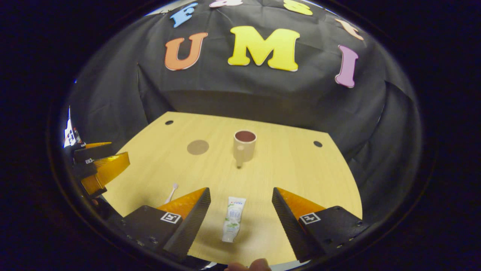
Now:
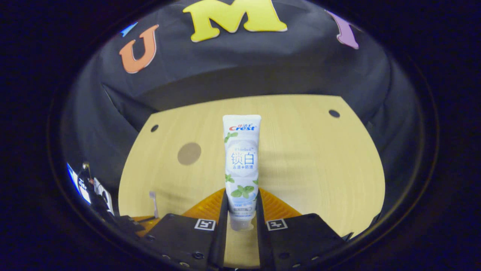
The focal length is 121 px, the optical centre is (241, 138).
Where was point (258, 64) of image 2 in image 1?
[268, 96]
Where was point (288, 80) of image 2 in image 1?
[287, 112]
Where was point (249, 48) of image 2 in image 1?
[266, 83]
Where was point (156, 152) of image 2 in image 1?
[166, 140]
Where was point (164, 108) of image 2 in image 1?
[181, 110]
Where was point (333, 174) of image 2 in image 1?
[310, 183]
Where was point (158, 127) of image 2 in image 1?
[173, 122]
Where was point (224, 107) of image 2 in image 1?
[233, 123]
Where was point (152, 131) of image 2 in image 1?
[166, 124]
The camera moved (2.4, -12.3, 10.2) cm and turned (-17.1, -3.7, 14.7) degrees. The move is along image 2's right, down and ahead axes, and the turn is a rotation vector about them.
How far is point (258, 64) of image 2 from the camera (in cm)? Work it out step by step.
Match in image 1: (268, 96)
Lens distortion: too large to triangulate
Estimated depth ~ 37.4 cm
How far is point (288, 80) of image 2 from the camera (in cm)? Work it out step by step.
Match in image 1: (287, 112)
Lens distortion: too large to triangulate
Estimated depth ~ 43.2 cm
